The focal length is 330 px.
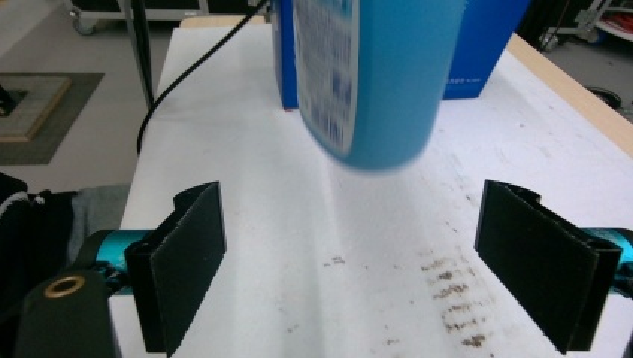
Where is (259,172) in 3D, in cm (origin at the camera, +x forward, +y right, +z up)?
(30.2, -5.3, 0.6)

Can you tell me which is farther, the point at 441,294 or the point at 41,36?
the point at 41,36

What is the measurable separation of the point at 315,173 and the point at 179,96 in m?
0.194

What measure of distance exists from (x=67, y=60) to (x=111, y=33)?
264 mm

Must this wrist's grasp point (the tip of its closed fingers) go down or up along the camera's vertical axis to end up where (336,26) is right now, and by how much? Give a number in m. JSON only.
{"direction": "up", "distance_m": 0.052}

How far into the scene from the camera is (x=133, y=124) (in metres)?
1.084

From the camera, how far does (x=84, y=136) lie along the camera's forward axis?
103.5cm

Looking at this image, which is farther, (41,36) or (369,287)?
(41,36)

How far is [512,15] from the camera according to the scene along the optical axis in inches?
12.92

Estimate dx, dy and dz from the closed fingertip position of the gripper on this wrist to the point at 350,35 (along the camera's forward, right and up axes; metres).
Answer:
(-0.019, 0.001, 0.048)

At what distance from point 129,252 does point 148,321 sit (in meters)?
0.015

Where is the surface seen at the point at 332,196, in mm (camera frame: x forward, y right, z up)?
(288, 14, -16)

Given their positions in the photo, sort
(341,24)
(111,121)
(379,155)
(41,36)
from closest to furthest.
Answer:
(341,24) → (379,155) → (111,121) → (41,36)

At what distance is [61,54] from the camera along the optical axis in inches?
53.28

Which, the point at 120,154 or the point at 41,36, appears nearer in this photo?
the point at 120,154

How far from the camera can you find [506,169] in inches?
12.75

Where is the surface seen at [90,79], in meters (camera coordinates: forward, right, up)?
(1.241, -0.869, 0.381)

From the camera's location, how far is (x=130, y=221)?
0.850 ft

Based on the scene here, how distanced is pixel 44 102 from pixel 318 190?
1254 millimetres

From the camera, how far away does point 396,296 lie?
230mm

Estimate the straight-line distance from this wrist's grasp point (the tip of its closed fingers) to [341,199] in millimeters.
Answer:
174

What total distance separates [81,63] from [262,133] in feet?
4.587

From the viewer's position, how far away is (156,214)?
0.870 ft

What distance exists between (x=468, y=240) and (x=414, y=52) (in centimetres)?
21.5

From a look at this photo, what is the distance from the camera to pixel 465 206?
0.947 ft

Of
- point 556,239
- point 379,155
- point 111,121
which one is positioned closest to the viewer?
point 556,239

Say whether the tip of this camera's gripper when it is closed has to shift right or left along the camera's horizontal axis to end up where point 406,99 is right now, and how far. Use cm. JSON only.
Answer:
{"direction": "right", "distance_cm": 1.9}
